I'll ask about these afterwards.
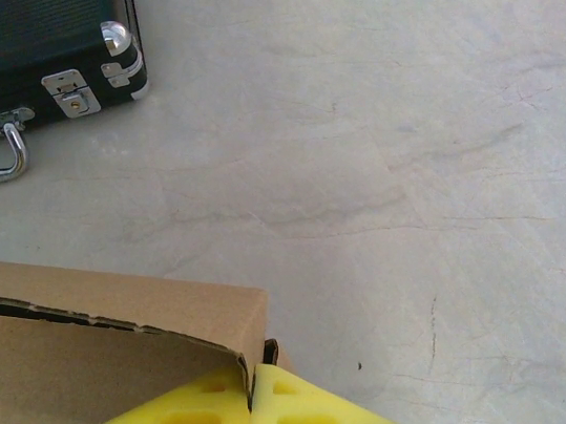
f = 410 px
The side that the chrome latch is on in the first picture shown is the left.
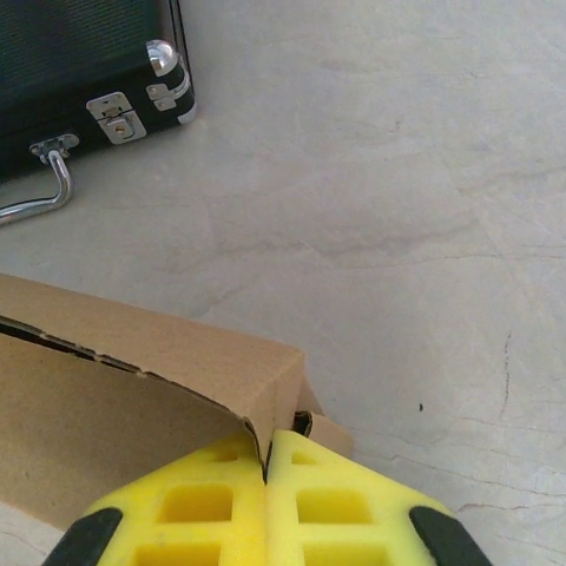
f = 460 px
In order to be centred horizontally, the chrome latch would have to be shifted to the right.
